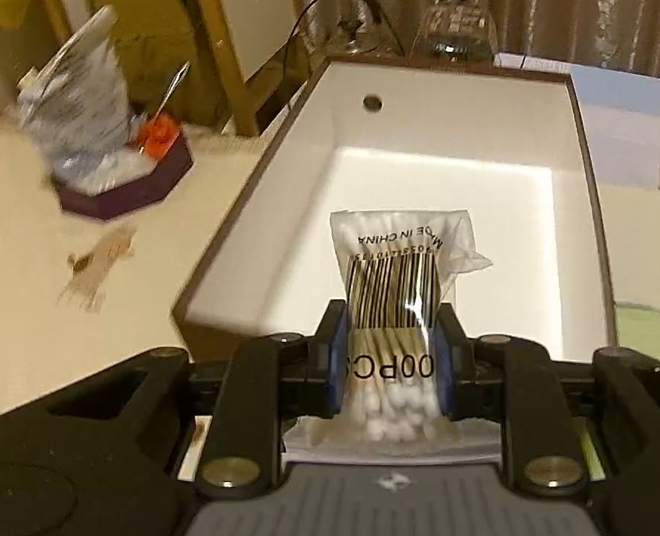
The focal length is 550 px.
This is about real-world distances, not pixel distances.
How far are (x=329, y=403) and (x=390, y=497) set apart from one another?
0.04 metres

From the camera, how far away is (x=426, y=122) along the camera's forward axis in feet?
1.82

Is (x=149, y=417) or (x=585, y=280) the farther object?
(x=585, y=280)

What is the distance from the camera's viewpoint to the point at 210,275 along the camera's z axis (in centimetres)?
34.6

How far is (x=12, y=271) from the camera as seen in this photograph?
931 mm

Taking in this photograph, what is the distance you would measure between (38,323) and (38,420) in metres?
0.90

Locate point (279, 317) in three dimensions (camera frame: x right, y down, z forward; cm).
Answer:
(-4.2, 4.1, 45.4)

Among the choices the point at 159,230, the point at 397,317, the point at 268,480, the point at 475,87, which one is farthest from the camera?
the point at 159,230

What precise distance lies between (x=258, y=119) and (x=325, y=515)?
4.206ft

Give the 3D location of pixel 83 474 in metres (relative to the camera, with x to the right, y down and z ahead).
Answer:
(-0.032, 0.027, 0.062)

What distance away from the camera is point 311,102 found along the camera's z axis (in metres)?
0.50

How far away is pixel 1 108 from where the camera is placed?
1400 mm

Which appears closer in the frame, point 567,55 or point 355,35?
point 355,35

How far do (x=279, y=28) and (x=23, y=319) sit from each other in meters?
0.90

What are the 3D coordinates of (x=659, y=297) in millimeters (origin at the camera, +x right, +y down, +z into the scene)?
(286, 35, 423)

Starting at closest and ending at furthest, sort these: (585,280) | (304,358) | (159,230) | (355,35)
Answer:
(304,358) < (585,280) < (159,230) < (355,35)

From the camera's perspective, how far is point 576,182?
1.362 feet

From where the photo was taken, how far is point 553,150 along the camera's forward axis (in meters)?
0.53

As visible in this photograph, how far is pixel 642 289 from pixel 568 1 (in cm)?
137.4

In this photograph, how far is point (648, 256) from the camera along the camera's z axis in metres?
0.46

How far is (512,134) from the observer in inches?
21.10

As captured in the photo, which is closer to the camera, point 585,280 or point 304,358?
point 304,358

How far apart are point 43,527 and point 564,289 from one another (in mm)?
433
